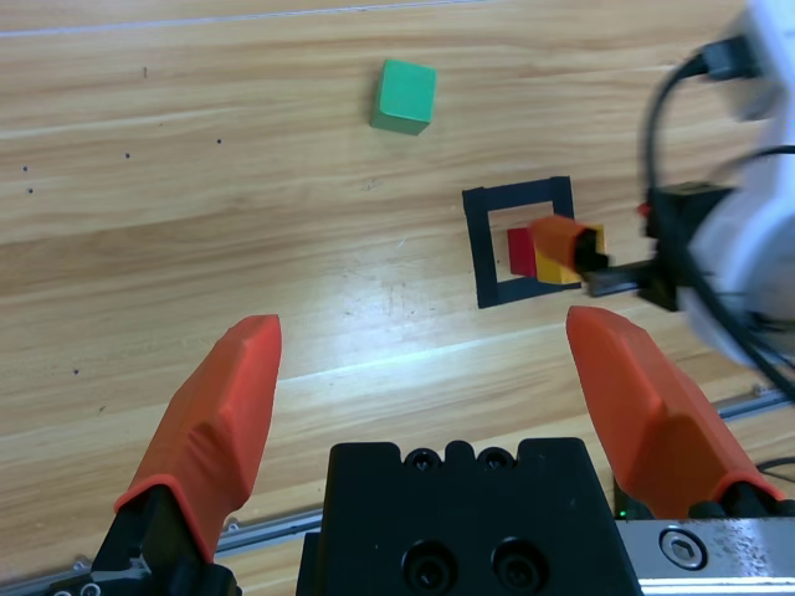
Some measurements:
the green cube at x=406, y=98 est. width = 4.6 centimeters
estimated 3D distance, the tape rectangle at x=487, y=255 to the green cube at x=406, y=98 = 14.7 centimeters
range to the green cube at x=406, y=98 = 36.0 centimeters
